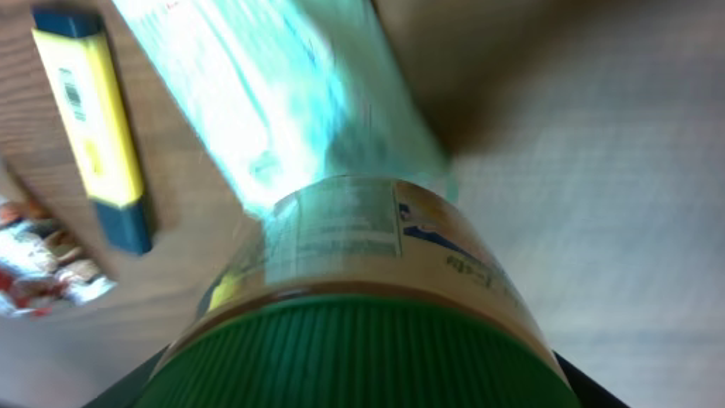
Distance of the surface at (412, 14) from the lens, in cm? No need to be exact. Write numbers in words. thirteen centimetres
Please estimate how far the surface at (164, 216) lies from the surface at (114, 216). In cm, please. No need to be exact. Write numbers in words. two centimetres
Find the distance between the surface at (232, 342) and the camera. In cm, please. No need to be exact. Write numbers in words. six centimetres
What distance is there between the surface at (412, 14) and the surface at (75, 235), in cm? No need to be exact. Write numbers in words. twenty-five centimetres
The surface at (724, 192) is it farther from camera than the surface at (114, 216)? nope
So how far away from us is the surface at (27, 61) in this picture, in cm? No need to be exact. Write numbers in words. twenty centimetres
